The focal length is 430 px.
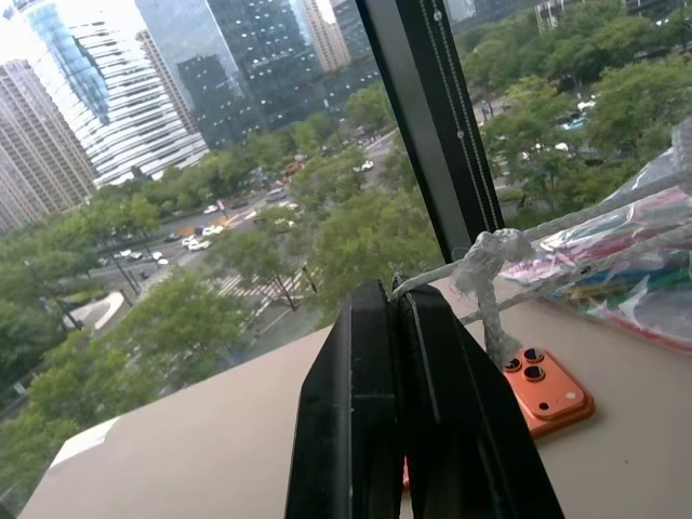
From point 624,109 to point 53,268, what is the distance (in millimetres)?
1306

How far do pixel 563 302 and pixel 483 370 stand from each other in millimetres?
394

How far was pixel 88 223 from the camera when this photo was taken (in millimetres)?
898

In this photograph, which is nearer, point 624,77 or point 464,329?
point 464,329

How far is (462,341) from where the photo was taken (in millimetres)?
73

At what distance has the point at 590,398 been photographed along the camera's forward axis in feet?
1.010

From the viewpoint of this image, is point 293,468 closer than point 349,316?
Yes

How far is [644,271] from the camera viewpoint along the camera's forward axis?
1.192ft

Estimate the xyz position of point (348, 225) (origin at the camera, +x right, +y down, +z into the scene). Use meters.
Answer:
(0.008, -0.085, 1.002)

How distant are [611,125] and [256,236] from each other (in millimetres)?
845

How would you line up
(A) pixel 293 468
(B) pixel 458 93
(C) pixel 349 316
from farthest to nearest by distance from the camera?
(B) pixel 458 93, (C) pixel 349 316, (A) pixel 293 468

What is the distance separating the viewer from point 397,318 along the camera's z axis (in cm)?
8.3

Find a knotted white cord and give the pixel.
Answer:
(487, 254)

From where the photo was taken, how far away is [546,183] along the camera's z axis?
1.011 m

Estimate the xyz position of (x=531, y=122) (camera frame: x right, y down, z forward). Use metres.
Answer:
(0.421, -0.315, 0.957)

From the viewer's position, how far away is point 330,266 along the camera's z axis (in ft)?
3.350

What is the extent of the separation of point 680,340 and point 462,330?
1.143 feet

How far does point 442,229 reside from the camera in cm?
94.2
